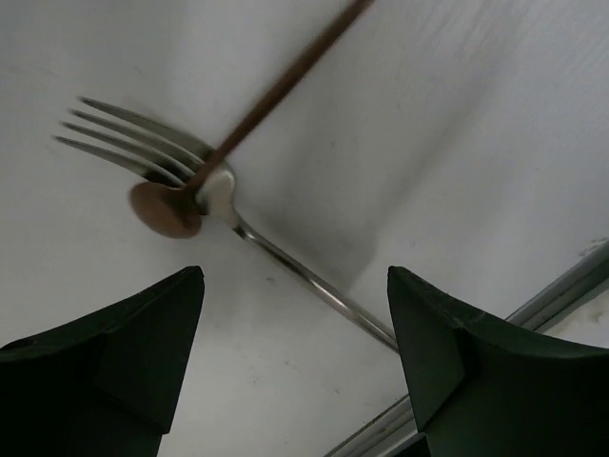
> Robot, how far forward along the gripper's axis is the silver fork at [166, 154] from your fingertips? Roughly is fine. Say it as you would aloud.
Twenty-three millimetres
> Is the silver fork at [166, 154] left or right of the gripper, and by how much? Roughly is fine. Say it as you would aloud.
Left: forty-four millimetres
